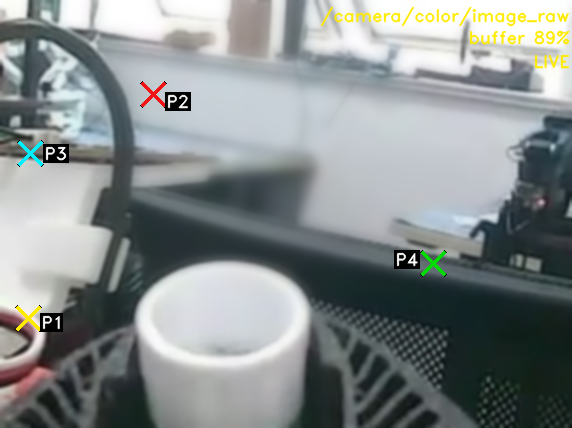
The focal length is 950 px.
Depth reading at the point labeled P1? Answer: Roughly 16.2 centimeters
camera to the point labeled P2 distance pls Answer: Roughly 290.1 centimeters
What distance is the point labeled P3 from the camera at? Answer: Roughly 18.7 centimeters
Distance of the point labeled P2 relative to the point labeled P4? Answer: Roughly 252.3 centimeters
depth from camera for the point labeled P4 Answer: Roughly 45.5 centimeters
